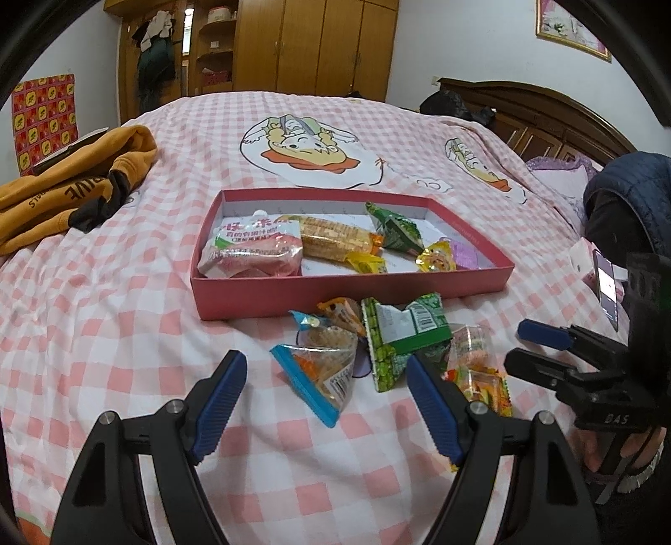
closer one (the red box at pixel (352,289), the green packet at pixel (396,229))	The red box.
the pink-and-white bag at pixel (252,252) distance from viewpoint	16.0 centimetres.
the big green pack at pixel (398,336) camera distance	14.3 centimetres.
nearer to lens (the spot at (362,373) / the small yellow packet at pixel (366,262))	The spot at (362,373).
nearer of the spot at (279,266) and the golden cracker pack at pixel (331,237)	The spot at (279,266).
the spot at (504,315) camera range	19.9 centimetres.
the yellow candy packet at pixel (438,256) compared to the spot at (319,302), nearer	The spot at (319,302).
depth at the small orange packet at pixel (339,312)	14.2 centimetres.
